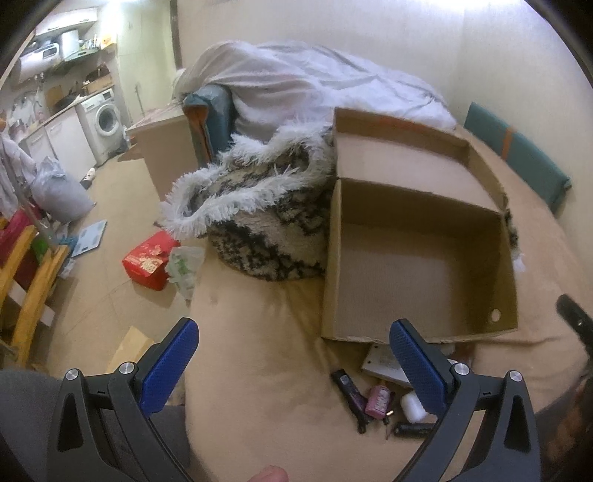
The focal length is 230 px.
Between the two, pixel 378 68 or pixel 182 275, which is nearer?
pixel 182 275

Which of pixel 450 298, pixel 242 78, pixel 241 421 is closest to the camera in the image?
pixel 241 421

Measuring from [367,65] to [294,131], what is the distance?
1.398 meters

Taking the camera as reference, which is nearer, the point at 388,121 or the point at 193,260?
the point at 388,121

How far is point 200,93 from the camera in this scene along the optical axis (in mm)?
374

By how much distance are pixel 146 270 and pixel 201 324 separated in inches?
25.29

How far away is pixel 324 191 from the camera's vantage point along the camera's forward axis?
1.041 feet

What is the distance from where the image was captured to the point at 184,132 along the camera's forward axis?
0.623 metres

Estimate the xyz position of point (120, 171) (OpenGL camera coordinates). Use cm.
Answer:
(-155.8, 72.6, -152.1)

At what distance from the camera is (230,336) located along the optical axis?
277mm

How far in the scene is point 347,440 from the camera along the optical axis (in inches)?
7.57

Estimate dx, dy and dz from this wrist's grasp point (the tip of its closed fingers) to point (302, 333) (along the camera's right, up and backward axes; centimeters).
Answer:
(1.1, -7.1, -15.1)

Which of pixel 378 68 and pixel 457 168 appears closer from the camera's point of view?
pixel 457 168

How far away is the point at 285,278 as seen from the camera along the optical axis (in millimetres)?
334

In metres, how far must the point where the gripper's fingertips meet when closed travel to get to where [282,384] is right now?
0.165

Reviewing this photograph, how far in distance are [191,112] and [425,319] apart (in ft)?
1.892

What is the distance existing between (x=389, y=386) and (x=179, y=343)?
0.259 metres

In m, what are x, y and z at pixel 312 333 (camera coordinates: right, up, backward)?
(0.023, -0.105, -0.282)

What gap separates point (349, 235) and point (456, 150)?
29.7 cm

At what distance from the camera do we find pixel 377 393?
217 millimetres

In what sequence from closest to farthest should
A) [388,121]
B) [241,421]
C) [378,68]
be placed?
[241,421], [388,121], [378,68]

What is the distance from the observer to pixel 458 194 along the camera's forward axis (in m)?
0.258

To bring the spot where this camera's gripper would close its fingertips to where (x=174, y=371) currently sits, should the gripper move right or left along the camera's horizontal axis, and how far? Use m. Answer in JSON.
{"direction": "left", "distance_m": 0.051}

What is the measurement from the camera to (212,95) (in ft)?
1.276

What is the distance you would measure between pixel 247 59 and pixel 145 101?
2644mm

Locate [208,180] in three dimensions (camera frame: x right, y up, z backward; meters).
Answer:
(-0.146, 0.122, -0.355)

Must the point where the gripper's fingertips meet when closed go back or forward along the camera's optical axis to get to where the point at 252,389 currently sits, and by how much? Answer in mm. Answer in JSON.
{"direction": "forward", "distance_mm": 104}
